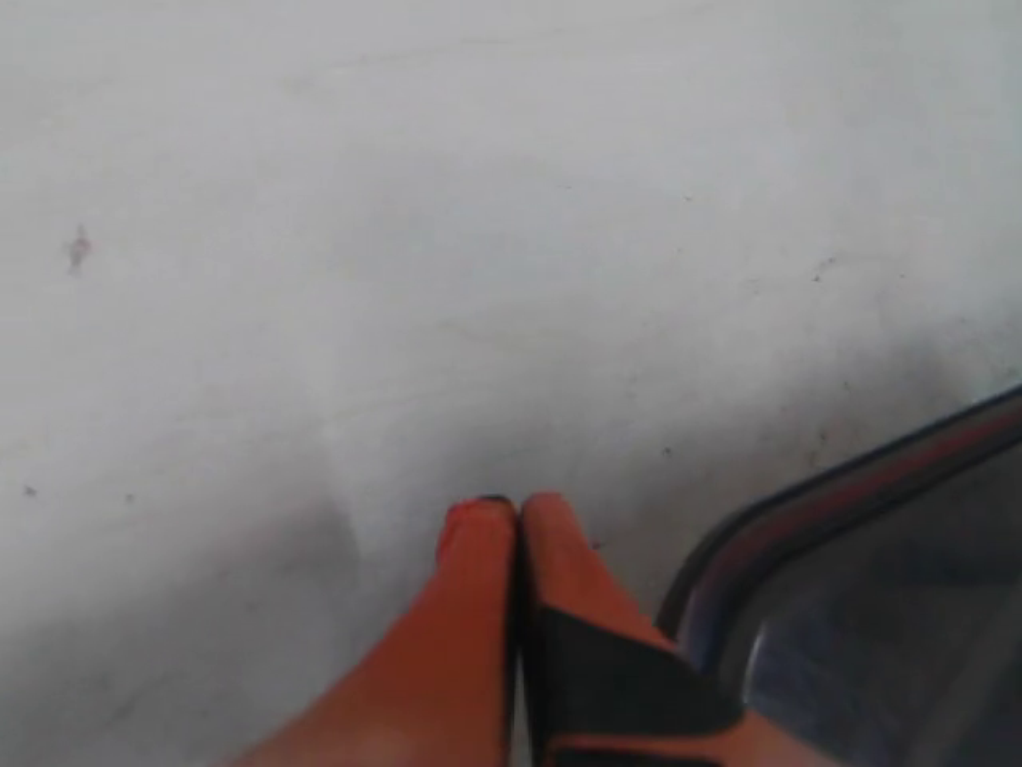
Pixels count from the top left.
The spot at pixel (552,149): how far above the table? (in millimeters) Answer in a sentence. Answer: Its height is 0 millimetres.
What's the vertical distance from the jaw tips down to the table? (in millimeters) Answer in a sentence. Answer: The tips are 41 millimetres up.
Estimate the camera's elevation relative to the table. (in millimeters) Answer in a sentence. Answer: The camera is at 143 millimetres.
